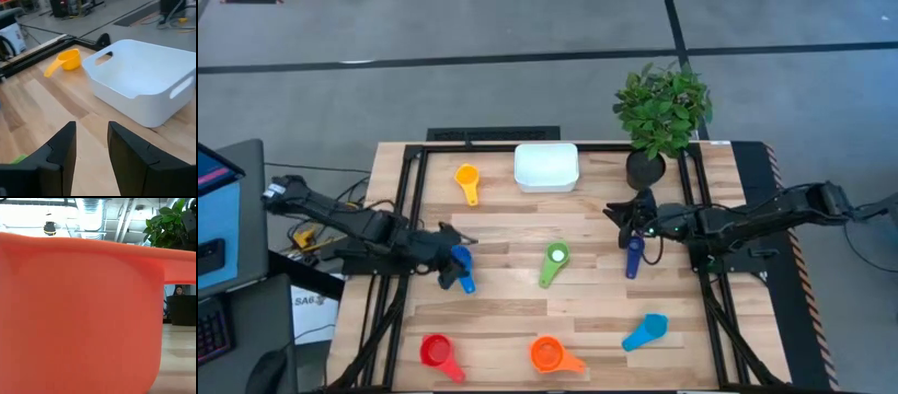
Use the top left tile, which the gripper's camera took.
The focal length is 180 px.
Would the white basket at [144, 81] remain out ahead of the end effector after it moves 50 centimeters forward? Return a boolean. false
Is the target, the white basket at [144, 81], left or right of where the fingers are? right
